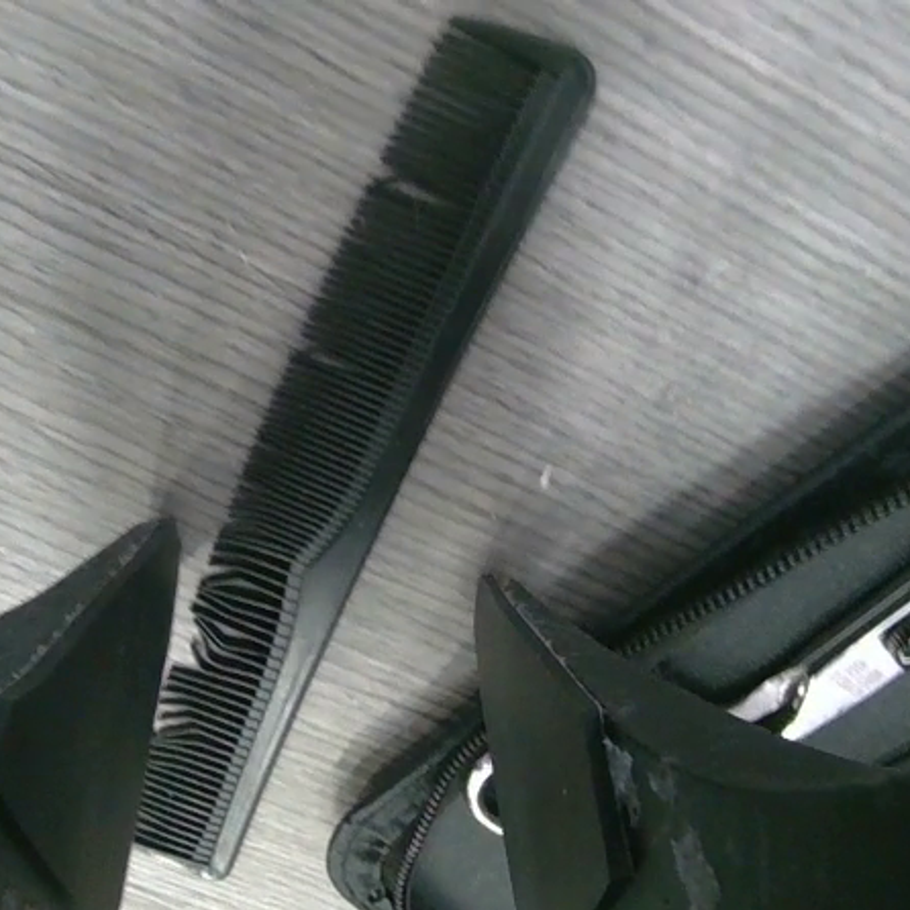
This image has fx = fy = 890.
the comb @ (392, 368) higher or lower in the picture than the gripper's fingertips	higher
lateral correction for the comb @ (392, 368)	right
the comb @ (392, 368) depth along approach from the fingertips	1.7 centimeters
